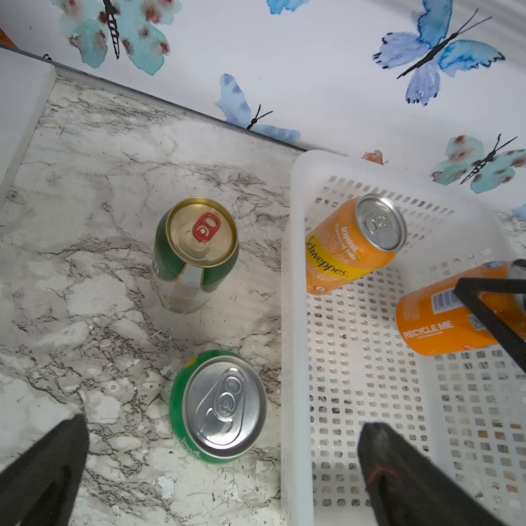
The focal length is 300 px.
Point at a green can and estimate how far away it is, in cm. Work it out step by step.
Location: (216, 404)
Edges: (177, 437), (258, 376)
Size in the image = sqrt((258 - 177)^2 + (437 - 376)^2) = 101 px
Actual size ≈ 5.9 cm
Depth = focal length * actual size / size in the image = 300 * 5.9 / 101 = 17.5 cm
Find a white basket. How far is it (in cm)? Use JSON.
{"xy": [485, 421], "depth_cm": 29.6}
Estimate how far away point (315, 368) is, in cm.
32.0
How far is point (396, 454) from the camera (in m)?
0.077
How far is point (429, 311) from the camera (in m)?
0.285
